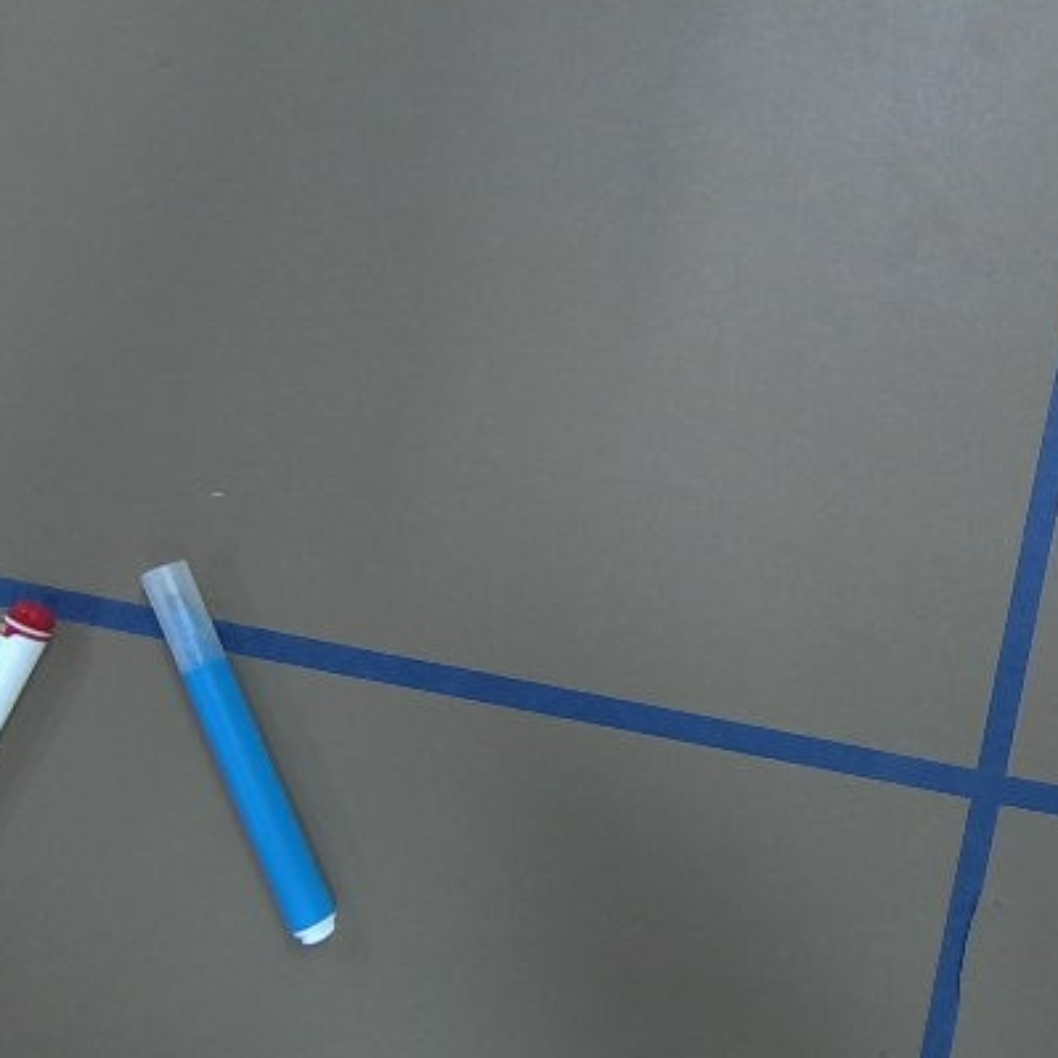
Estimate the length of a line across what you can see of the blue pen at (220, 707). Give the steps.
Physical size ~ 13.3 cm
Endpoints: (160, 569), (323, 940)
Apparent size = sqrt((323 - 160)**2 + (940 - 569)**2) = 405 px
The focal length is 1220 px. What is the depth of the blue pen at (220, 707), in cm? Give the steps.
Depth = focal length * physical size / apparent size = 1220 * 13.3 / 405 = 40.1 cm
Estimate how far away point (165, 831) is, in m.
0.412
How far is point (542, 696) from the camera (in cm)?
41.6
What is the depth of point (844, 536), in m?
0.419
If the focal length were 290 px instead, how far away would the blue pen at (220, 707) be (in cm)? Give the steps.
Depth = focal length * physical size / apparent size = 290 * 13.3 / 405 = 9.5 cm
